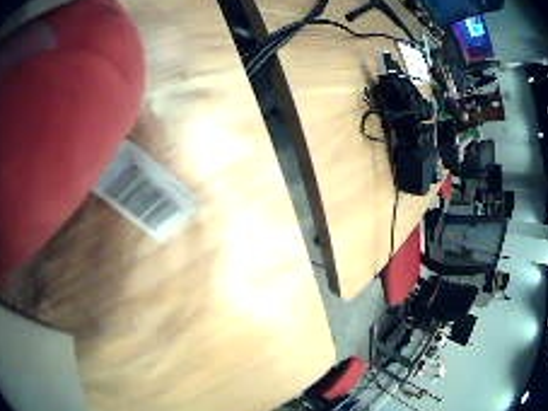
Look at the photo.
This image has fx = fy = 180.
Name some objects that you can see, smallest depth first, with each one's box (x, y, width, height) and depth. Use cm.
white barcode tag: [97, 143, 101, 99], 7.6 cm
black electronic device: [369, 53, 70, 143], 19.8 cm
red plush object: [381, 225, 41, 80], 79.6 cm

